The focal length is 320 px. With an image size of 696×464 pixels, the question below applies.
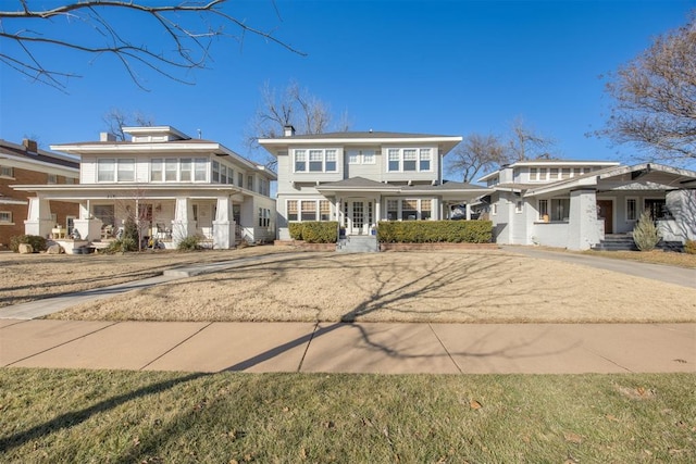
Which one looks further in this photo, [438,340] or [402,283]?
[402,283]

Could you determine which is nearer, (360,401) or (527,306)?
(360,401)

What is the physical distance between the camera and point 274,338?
4.33 metres

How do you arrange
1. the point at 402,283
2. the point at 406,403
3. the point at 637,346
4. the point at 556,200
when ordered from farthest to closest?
the point at 556,200
the point at 402,283
the point at 637,346
the point at 406,403

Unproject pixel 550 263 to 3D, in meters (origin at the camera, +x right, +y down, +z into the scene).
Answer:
(6.83, 1.06, 10.65)

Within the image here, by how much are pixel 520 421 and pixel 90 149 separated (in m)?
24.9

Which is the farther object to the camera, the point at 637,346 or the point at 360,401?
the point at 637,346

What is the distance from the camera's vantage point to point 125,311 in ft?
17.8

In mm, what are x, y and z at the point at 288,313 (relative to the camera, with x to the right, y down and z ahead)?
(-1016, 1398, 5418)

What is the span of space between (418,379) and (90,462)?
2572 mm

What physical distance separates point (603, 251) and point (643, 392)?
629 inches

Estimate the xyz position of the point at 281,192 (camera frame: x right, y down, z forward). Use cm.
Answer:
(-433, -254, 2047)

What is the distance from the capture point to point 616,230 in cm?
1912

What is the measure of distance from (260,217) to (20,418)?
71.1 feet

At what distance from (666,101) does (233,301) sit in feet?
64.3

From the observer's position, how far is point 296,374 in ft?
10.6

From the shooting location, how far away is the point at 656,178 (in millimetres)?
16812

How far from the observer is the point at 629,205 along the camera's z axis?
63.2 feet

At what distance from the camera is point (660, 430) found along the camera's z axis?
93.3 inches

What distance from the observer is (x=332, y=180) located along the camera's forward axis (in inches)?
805

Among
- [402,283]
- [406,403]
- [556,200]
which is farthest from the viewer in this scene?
[556,200]

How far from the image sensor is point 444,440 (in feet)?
7.30

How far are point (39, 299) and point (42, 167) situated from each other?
2341 cm
